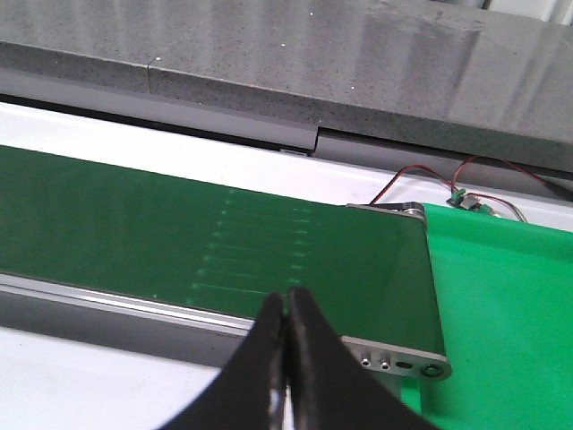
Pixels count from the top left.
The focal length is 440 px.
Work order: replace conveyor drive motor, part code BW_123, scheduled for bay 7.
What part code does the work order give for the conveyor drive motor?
The part code for the conveyor drive motor is BW_123.
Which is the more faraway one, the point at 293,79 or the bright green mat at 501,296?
The point at 293,79
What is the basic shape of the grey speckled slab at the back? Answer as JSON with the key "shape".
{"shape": "rectangular"}
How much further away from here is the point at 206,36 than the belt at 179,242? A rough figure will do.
293 millimeters
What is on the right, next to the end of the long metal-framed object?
A bright green surface is next to the end of the metal-framed object.
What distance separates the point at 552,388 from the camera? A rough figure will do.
369 millimeters
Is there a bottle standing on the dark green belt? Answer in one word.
No
